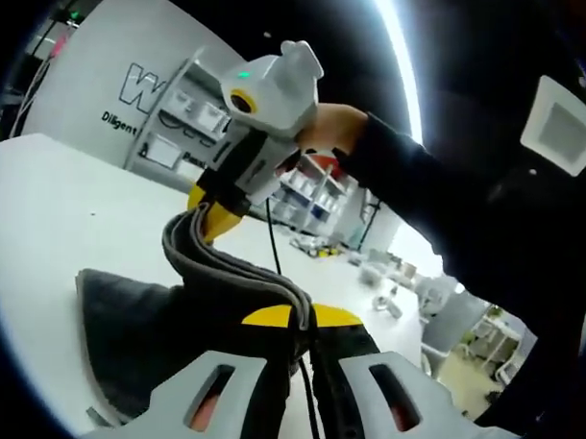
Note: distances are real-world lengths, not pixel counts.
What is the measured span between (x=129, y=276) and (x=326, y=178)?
3.774m

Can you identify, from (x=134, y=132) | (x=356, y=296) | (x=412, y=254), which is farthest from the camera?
(x=412, y=254)

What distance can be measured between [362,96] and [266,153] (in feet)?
9.929

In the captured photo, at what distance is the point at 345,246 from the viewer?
79.99 inches

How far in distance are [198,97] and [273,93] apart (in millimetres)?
2698

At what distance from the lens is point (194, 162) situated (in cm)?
251.7

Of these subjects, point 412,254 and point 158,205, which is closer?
point 158,205

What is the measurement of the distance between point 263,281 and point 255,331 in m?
0.052

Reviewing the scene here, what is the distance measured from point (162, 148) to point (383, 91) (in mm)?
2799

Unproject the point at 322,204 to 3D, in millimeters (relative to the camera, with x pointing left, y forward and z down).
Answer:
(-612, 4241, -322)

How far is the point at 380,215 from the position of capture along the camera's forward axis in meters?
5.708

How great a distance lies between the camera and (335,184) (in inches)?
166.75

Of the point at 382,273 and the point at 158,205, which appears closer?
the point at 158,205

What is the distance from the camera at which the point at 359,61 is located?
180.3 centimetres

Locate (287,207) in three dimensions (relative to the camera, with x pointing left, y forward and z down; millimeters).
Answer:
(94, 3613, -221)

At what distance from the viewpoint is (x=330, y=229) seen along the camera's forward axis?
535.5cm

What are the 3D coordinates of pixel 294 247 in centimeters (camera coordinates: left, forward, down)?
(-0.8, 111.7, 15.3)

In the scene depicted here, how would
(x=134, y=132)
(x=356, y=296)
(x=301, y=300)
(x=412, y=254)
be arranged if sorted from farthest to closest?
(x=412, y=254) → (x=134, y=132) → (x=356, y=296) → (x=301, y=300)

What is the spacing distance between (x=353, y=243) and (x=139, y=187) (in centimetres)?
198.0

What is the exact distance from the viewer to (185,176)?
2176 millimetres

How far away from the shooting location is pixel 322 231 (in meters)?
5.001

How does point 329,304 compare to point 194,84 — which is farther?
point 194,84

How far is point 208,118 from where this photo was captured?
1.806 m
